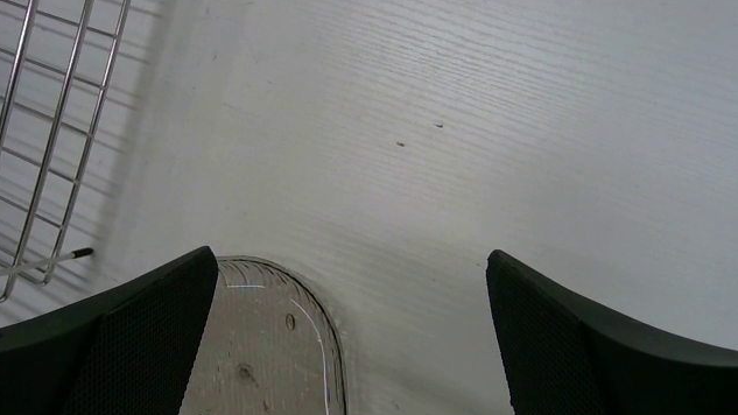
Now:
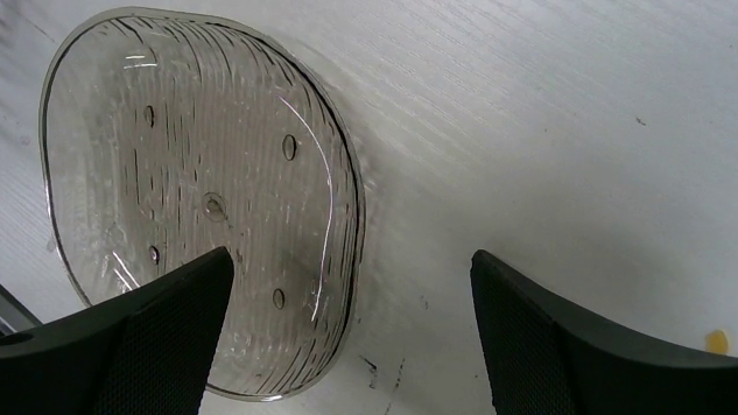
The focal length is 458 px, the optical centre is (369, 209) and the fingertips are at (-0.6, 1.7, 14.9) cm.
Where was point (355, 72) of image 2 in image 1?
[322, 269]
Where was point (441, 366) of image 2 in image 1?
out of view
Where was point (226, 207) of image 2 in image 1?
[253, 372]
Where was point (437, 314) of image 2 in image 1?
[405, 411]
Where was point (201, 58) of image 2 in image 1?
[227, 278]
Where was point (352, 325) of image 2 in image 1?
out of view
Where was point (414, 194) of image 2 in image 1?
[372, 333]
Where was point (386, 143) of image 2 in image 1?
[348, 307]
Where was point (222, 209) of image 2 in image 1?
[250, 374]
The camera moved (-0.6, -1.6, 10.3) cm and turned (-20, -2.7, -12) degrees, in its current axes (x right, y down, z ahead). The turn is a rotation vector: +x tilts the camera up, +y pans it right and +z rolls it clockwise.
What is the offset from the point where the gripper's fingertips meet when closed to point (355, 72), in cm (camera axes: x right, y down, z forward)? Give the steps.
Same point in image 1: (322, 269)
Lens distortion: small
Corrected for the turn = (322, 269) rotated by (20, 2.7, 12) degrees = (349, 99)
Shift in y = 99 - 72 = 27 px
Pixels from centre = 99 - 209 = -110 px
Depth = (focal length · move down - pixels from centre · move ahead) / shift = (458 · (-1.6) - (-110) · 10.3) / 27 = (-732.8 - (-1133)) / 27 = 400.2 / 27 = 14.8 cm
Right of the camera = (x - centre x) · depth / focal length = (355 - 369) · 14.8 / 458 = -0.5 cm
Down from the camera = (y - centre y) · depth / focal length = (72 - 209) · 14.8 / 458 = -4.4 cm
Offset = (right, down, depth) - fingertips = (-0.5, -4.4, 14.8) - (-0.6, 1.7, 14.9) = (0.1, -6.1, -0.1) cm
Would closing now pinch that exact spot? no
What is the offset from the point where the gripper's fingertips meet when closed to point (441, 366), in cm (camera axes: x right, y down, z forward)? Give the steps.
Same point in image 1: out of view, so can't triangulate
Depth ≈ 16.9 cm
Right of the camera = (x - centre x) · depth / focal length = (441 - 369) · 16.9 / 458 = 2.7 cm
Down from the camera = (y - centre y) · depth / focal length = (366 - 209) · 16.9 / 458 = 5.8 cm
Offset = (right, down, depth) - fingertips = (2.7, 5.8, 16.9) - (-0.6, 1.7, 14.9) = (3.3, 4.1, 2.0) cm
Would closing now pinch that exact spot? no
